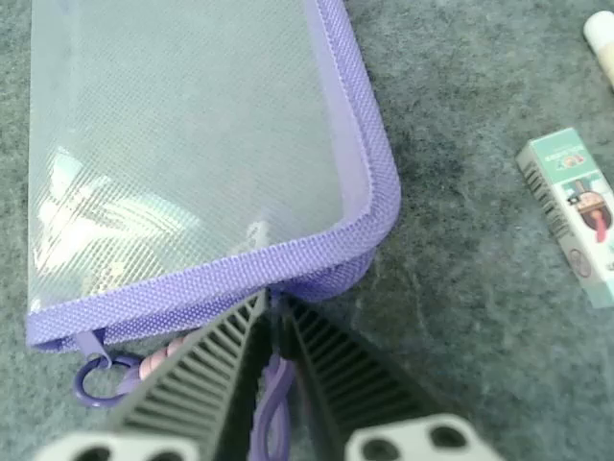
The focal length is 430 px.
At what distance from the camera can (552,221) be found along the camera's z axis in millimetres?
152

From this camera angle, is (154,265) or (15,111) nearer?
(154,265)

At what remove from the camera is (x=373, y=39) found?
0.184m

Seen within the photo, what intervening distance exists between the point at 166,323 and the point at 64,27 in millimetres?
157

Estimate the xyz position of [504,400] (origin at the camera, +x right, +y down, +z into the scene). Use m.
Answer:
(0.063, 0.054, 0.139)

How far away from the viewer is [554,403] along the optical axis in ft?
0.450

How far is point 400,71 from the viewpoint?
0.585ft

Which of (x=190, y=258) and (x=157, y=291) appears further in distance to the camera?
(x=190, y=258)

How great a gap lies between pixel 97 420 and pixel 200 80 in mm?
138

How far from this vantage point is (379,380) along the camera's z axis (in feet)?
0.290

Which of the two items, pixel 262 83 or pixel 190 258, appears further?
pixel 262 83

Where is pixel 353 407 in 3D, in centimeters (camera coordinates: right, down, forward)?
(0.9, 3.3, 8.2)

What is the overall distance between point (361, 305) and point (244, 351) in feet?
0.209

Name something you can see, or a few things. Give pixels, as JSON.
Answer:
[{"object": "little purple ring", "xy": [96, 379]}]

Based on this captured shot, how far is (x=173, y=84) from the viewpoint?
0.620 ft

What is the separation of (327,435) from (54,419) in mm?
121

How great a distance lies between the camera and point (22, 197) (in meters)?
0.179

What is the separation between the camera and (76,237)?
0.171 meters
